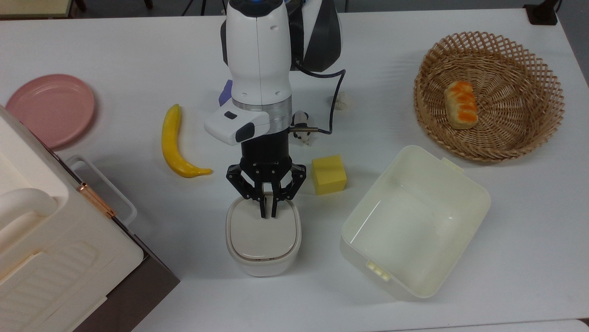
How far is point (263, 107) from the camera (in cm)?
56.3
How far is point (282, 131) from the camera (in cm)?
62.1
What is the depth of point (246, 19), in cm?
50.6
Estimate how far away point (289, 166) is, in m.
0.656
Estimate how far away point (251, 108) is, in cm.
56.6
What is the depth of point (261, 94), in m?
0.556
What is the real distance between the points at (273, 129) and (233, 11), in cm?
16.5
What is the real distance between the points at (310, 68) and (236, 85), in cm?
14.6
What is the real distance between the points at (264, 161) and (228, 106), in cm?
9.7
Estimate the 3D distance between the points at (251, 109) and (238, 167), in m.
0.132
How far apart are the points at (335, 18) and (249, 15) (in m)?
0.159
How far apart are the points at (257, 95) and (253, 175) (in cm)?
15.7
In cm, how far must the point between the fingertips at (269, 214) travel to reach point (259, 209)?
2.4
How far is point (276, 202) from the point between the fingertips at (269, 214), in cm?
3.7
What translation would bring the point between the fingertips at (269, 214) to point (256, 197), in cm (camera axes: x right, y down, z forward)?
-1.9, -3.3, -3.5
